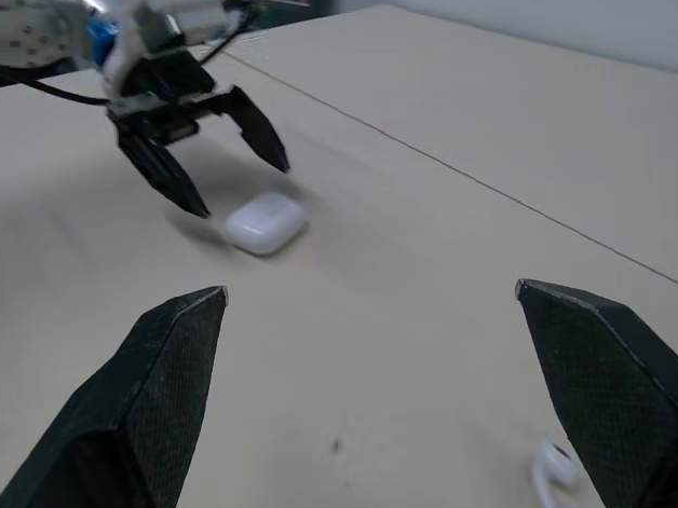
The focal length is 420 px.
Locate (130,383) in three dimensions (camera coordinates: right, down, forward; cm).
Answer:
(-3.1, 1.9, 6.1)

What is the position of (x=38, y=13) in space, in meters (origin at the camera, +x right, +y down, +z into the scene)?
(-0.193, -0.155, 0.269)

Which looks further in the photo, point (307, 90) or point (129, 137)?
point (307, 90)

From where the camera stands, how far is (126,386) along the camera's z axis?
0.199 ft

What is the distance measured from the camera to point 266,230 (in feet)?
0.926

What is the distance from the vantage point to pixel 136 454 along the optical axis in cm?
5.9

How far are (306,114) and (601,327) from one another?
0.432 meters

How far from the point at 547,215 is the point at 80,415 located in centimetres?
33.2

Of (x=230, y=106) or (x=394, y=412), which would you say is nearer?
(x=394, y=412)

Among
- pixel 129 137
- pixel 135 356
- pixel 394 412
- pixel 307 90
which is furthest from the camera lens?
pixel 307 90

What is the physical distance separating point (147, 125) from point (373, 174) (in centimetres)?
18.1

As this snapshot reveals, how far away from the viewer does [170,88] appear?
0.864 ft

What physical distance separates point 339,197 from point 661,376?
11.41 inches

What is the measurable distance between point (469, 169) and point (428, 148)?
1.97 inches

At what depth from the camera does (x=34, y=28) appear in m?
0.270

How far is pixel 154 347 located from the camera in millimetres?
68

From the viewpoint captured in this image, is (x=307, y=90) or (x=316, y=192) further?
(x=307, y=90)

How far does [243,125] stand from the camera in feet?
1.014

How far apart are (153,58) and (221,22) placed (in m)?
0.051

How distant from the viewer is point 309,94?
0.507 m

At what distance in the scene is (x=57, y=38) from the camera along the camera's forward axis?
280 mm

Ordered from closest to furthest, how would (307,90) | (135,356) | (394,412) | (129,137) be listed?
(135,356) → (394,412) → (129,137) → (307,90)

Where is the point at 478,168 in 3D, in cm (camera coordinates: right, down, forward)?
(12.3, -7.5, 37.3)
